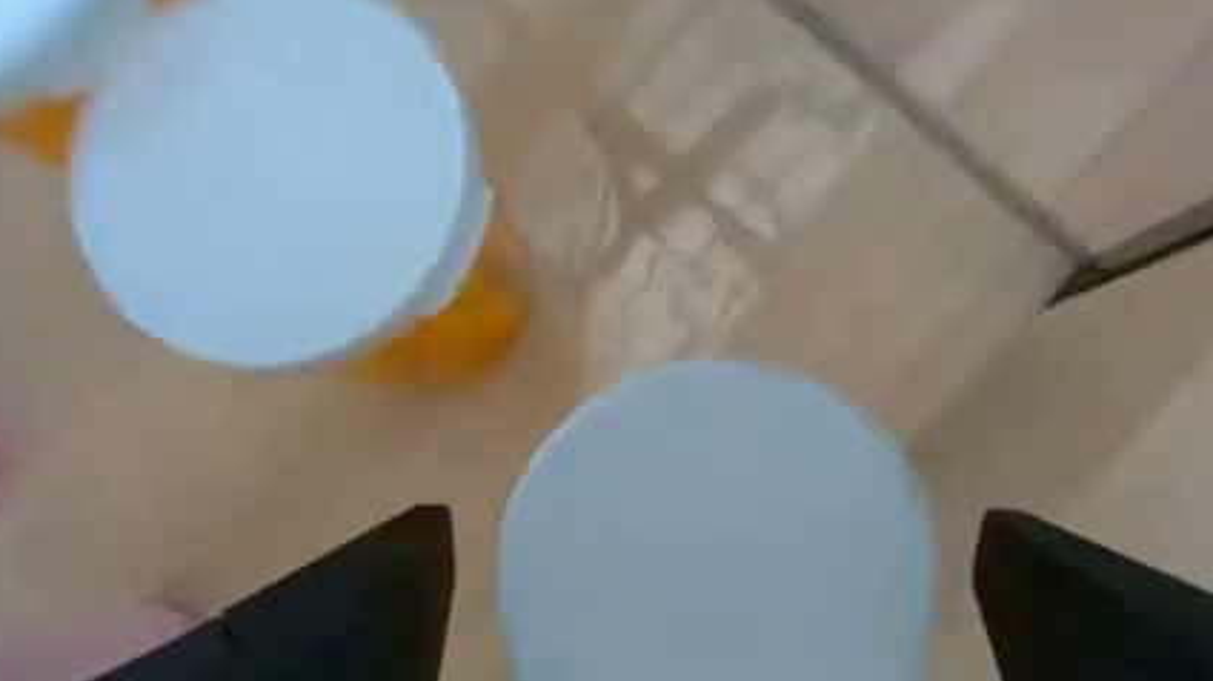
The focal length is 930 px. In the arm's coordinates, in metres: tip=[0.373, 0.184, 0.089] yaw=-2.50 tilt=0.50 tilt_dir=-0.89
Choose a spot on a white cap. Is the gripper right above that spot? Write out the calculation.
White cap: pixel (281, 193)
Where the gripper would land: (714, 565)
Gap right in the image ≈ -0.048 m
Gap up in the image ≈ 0.041 m
Image right, in the arm's axes = (cos(yaw), sin(yaw)) = (cos(-2.50), sin(-2.50)) = (-0.801, -0.598)
Image up, in the arm's axes = (-sin(yaw), cos(yaw)) = (0.598, -0.801)
Move = gap right * image right + gap up * image up = -0.048 * (-0.801, -0.598) + 0.041 * (0.598, -0.801) = (0.063, -0.004) m
Goal = tip + move = (0.373, 0.184) + (0.063, -0.004) = (0.436, 0.180) m
Distance to move = sqrt(0.063^2 + (-0.004)^2) = 0.063 m
Lined up (within 0.02 m)? 0.063 >= 0.02, so no
